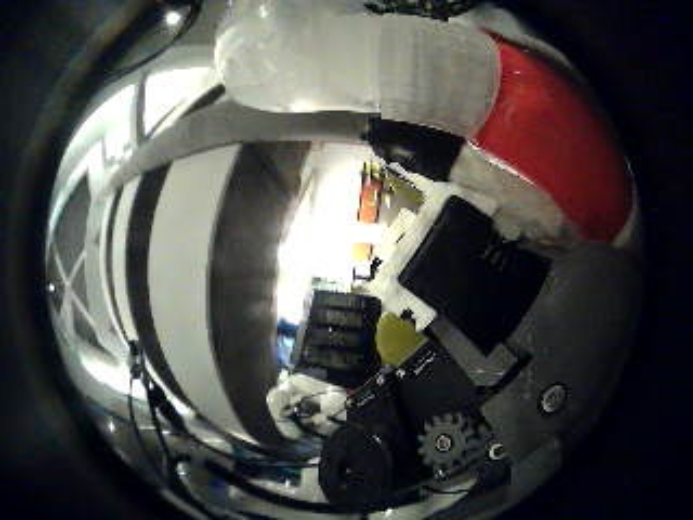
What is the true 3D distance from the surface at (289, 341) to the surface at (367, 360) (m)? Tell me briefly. Close to 1.97 m.
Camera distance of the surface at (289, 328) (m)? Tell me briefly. Maybe 3.79 m.
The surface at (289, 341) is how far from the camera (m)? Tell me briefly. Around 3.77 m.
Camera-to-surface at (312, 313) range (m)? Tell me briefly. Approximately 3.92 m.
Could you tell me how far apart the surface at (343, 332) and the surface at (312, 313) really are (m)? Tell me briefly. I'd say 0.88 m.
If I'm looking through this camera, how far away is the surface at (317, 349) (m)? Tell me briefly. Maybe 3.44 m.
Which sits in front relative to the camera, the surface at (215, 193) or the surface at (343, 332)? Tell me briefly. That's the surface at (215, 193).
